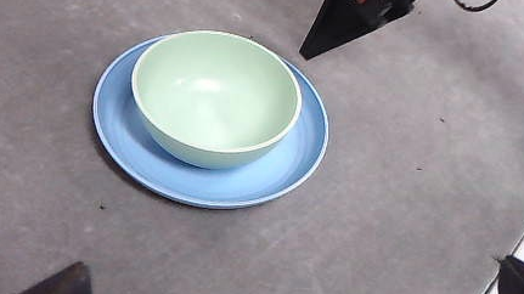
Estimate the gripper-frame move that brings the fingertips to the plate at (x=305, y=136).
Right: 0.7 cm, down: 9.9 cm, forward: 36.7 cm
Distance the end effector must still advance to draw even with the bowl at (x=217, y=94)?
39.1 cm
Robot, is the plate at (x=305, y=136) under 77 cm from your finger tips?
Yes
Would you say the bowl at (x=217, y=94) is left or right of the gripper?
Left
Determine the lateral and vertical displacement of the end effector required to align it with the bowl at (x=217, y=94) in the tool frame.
Left: 7.6 cm, down: 6.6 cm
